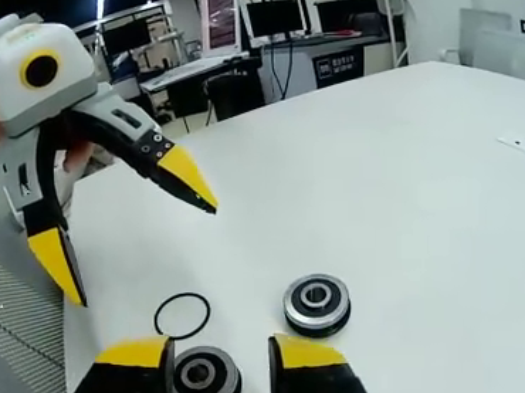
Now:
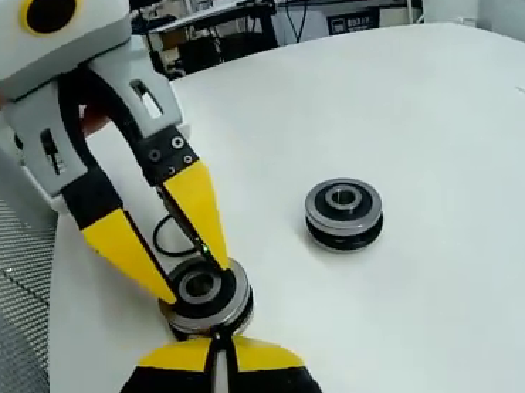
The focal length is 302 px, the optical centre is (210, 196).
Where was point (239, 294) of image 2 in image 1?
[229, 379]
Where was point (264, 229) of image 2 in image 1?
[250, 316]
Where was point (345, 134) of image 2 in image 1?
[325, 214]
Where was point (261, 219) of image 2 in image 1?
[247, 306]
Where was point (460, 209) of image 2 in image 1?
[425, 289]
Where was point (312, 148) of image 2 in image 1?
[294, 231]
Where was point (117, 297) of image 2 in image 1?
hidden
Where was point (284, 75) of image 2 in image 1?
[270, 142]
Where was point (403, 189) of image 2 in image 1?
[374, 273]
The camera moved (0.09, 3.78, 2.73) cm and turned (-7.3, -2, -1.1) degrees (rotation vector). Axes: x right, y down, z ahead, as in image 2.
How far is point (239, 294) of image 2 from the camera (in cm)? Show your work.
Same point in image 1: (229, 379)
Lens distortion: too large to triangulate
Depth ≈ 12.2 cm
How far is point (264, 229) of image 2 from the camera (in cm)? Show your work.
Same point in image 1: (250, 316)
Lens distortion: too large to triangulate
Depth ≈ 17.3 cm
